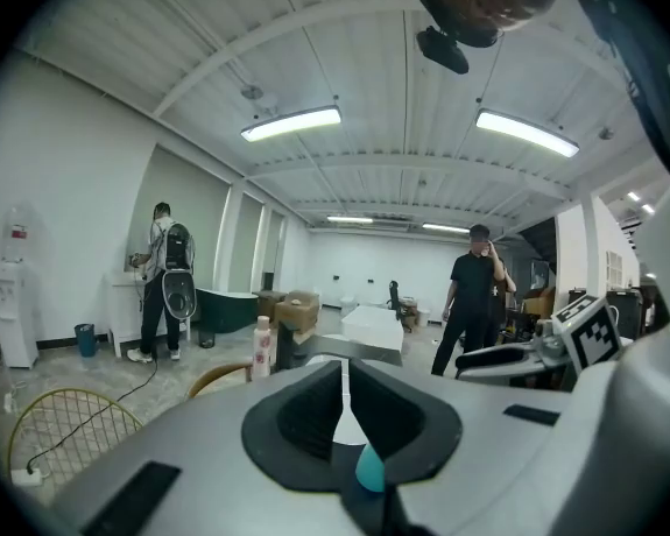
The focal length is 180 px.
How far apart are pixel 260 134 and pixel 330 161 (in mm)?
1101

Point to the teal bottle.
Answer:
[368, 467]

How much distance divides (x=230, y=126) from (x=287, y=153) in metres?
0.914

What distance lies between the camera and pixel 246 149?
231.1 cm

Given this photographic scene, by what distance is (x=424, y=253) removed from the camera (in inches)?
173.91

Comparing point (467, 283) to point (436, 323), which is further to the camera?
point (436, 323)

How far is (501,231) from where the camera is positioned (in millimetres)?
3440

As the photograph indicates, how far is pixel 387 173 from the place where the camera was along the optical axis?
2.618m

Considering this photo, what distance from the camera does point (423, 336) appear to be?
11.406 ft

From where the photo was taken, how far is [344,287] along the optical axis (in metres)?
4.937

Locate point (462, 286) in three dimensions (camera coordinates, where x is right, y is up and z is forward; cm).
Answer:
(128.9, -18.2, 154.7)

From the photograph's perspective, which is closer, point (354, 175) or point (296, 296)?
point (354, 175)

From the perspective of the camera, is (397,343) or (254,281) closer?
(397,343)

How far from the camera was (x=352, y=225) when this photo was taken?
4812mm

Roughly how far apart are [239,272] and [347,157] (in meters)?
2.877

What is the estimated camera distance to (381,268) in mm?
4688

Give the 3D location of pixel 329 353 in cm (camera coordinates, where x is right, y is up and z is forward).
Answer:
(-2.9, -41.0, 79.1)

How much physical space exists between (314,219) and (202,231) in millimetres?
3022
